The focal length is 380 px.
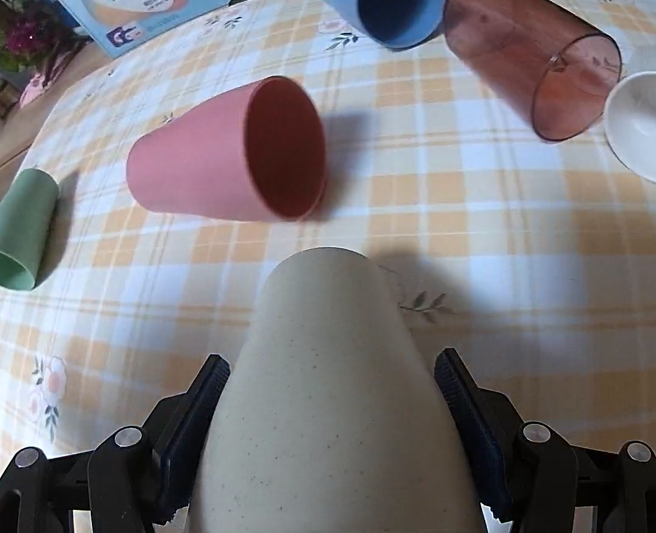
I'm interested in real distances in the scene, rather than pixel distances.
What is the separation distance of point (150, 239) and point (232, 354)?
10.9 centimetres

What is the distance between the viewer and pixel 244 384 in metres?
0.087

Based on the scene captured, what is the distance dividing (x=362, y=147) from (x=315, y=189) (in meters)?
0.040

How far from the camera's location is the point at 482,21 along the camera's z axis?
158 millimetres

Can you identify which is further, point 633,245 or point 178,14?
point 178,14

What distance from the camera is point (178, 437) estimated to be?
0.239ft

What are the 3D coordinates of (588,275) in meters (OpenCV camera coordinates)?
(0.117, 0.004, 0.141)

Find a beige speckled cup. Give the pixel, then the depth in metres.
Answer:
[330, 438], 0.067 metres

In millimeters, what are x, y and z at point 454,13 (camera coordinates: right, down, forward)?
(72, -146, 172)

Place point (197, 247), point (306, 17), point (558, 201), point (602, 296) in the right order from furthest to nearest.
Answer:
point (306, 17) → point (197, 247) → point (558, 201) → point (602, 296)

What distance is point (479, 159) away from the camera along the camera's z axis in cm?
18.1

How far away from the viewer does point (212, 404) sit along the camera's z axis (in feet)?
0.294

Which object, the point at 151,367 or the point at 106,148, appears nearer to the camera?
the point at 151,367

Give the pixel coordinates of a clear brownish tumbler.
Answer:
[531, 53]

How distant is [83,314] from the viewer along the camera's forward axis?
230 millimetres

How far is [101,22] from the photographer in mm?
443

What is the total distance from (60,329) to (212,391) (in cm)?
22.6

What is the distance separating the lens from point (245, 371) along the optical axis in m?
0.091

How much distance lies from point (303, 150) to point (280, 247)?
53 millimetres
